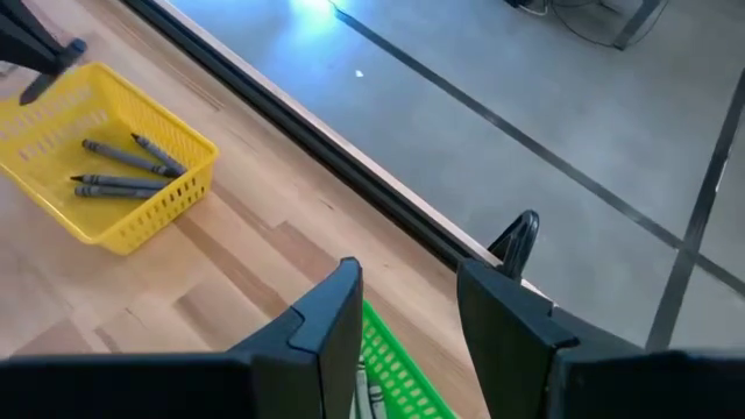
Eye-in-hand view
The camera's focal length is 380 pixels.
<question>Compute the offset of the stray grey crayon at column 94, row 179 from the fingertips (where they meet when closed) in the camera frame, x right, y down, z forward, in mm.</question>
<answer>(-255, -44, 211)</answer>
